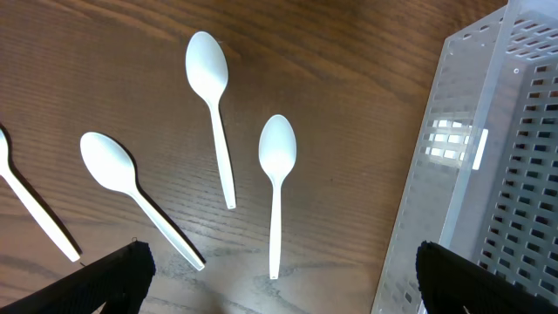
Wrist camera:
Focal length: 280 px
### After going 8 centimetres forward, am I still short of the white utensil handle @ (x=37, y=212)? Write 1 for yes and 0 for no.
1

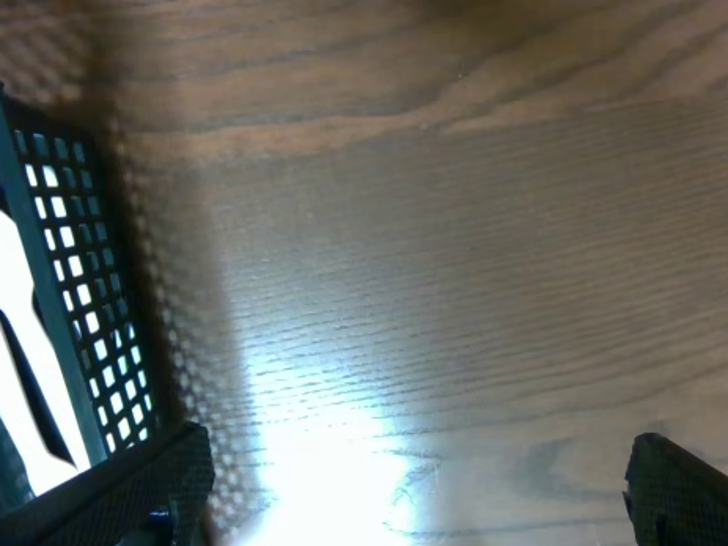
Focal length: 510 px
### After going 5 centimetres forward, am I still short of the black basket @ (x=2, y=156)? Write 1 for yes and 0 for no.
1

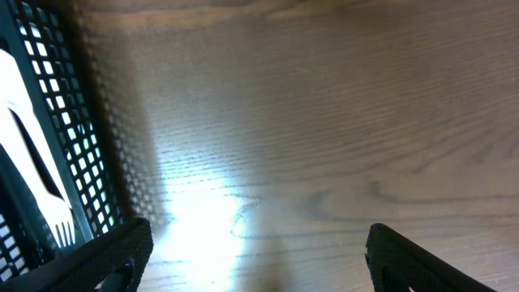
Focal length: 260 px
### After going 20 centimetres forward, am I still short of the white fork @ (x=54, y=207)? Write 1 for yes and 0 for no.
0

